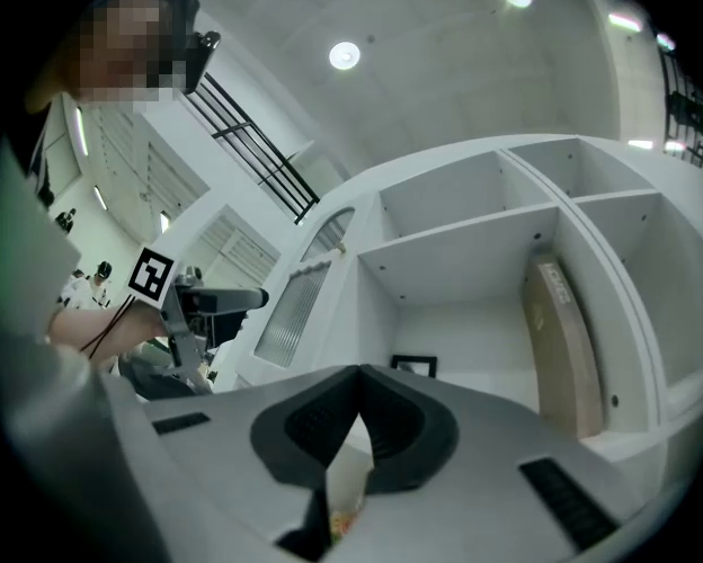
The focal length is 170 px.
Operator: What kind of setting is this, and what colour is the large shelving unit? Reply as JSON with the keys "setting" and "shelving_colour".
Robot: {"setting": "indoors, in a large room with a high ceiling and ceiling lights", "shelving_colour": "white"}
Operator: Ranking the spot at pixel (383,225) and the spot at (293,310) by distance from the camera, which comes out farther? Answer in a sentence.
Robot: That's the spot at pixel (383,225).
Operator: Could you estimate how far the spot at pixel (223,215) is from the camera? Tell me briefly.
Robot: Maybe 152.1 centimetres.
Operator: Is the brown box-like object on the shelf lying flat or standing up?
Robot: Standing up
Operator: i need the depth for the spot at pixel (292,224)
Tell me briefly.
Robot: Looks like 194.7 centimetres.
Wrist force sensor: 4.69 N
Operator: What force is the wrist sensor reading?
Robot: The wrist sensor is reading 4.69 N.
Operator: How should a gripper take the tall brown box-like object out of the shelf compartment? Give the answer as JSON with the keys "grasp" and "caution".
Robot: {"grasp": "hold it by its narrow front edge and draw it straight out of the compartment", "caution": "move slowly and keep it steady so it doesn't tip or scrape the shelf walls"}
